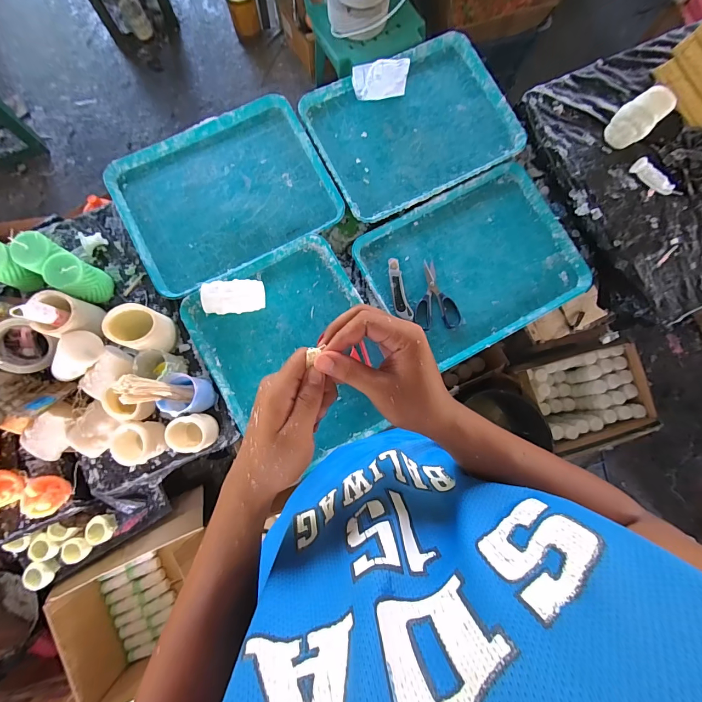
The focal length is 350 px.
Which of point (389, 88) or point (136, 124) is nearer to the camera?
point (389, 88)

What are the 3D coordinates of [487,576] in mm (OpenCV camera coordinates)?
(93, 154, 237)

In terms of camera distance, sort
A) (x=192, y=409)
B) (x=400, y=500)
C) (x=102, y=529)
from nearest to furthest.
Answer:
(x=400, y=500) < (x=192, y=409) < (x=102, y=529)

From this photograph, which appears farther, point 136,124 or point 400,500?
point 136,124

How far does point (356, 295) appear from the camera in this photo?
743 millimetres

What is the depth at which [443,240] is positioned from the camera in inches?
30.83

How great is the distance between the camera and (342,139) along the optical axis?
2.621ft

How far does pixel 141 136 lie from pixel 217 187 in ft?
3.759

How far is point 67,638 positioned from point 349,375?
55.28 inches

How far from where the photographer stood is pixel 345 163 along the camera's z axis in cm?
79.1

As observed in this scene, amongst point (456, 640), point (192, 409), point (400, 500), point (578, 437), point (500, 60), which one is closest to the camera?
point (456, 640)

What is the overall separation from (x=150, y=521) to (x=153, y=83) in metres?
1.827

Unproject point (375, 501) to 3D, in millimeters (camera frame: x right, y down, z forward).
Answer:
(24, 142, 328)

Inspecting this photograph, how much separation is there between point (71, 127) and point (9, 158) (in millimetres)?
282

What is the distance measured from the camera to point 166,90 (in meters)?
1.574

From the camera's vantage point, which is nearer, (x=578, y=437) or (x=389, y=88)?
(x=389, y=88)

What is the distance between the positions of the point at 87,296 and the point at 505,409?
1244 mm

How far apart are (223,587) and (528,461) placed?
0.975 ft

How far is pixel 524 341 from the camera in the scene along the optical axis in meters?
1.315

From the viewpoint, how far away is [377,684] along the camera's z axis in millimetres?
191

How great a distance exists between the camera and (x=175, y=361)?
2.195ft

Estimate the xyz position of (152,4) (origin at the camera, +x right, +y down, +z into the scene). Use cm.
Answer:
(-89.9, -157.2, 157.9)

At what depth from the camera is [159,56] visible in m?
1.585
